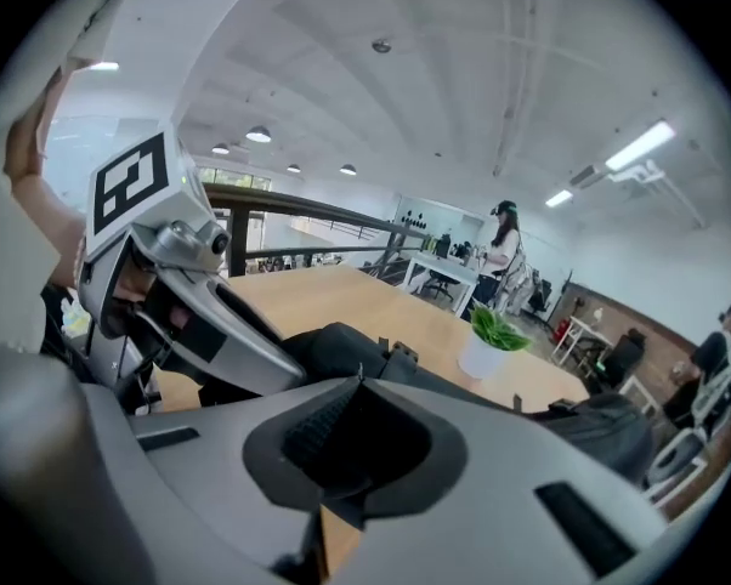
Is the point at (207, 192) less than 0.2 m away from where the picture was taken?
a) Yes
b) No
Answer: b
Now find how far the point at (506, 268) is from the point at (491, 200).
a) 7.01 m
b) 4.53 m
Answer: b
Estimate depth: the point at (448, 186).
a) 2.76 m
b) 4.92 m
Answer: b
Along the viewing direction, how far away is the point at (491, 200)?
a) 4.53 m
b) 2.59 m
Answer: a
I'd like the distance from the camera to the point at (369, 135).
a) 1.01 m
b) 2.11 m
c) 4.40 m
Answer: c
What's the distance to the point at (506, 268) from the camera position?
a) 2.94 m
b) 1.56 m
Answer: b
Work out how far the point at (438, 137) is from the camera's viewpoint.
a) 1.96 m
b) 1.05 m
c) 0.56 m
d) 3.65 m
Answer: d
